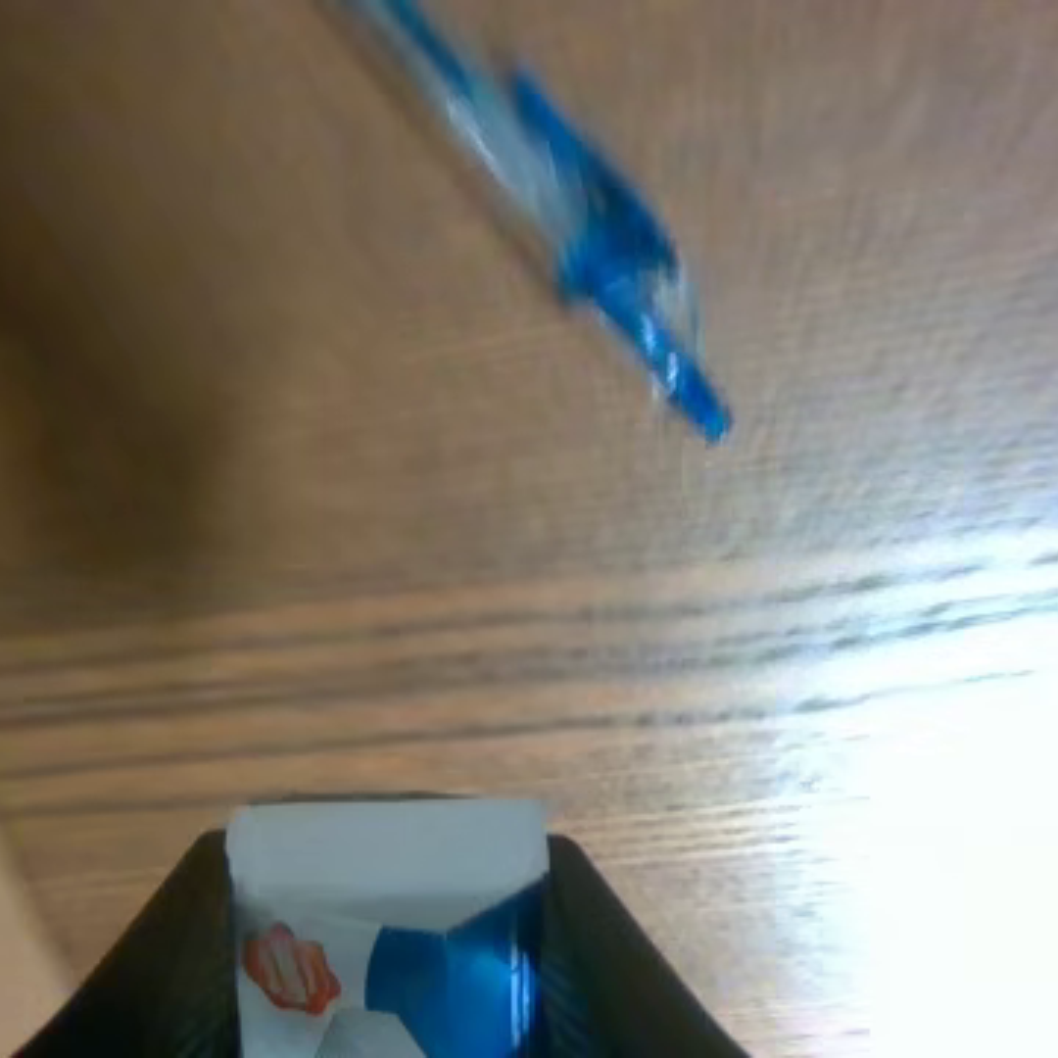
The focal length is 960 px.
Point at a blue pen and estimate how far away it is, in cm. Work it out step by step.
Location: (580, 207)
Edges: (523, 224), (605, 162)
Size in pixels = sqrt((605 - 523)^2 + (224 - 162)^2) = 103 px
True size ≈ 1.4 cm
Distance = focal length * true size / size in pixels = 960 * 1.4 / 103 = 13.0 cm
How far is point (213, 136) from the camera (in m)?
0.134
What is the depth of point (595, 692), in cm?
15.8
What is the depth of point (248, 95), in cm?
13.2
